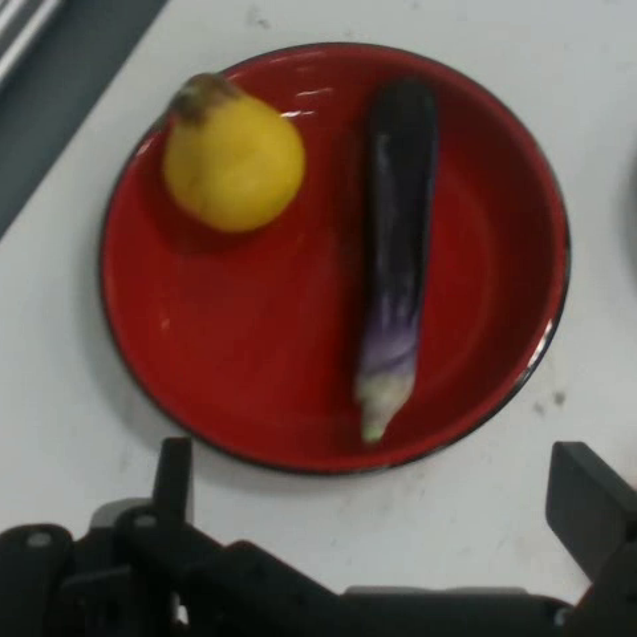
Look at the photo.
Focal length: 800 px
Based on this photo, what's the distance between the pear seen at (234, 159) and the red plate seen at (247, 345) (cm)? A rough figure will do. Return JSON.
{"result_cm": 10}
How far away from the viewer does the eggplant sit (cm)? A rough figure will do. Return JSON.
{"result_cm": 41}
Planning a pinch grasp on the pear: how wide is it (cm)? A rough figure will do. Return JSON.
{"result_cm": 8}
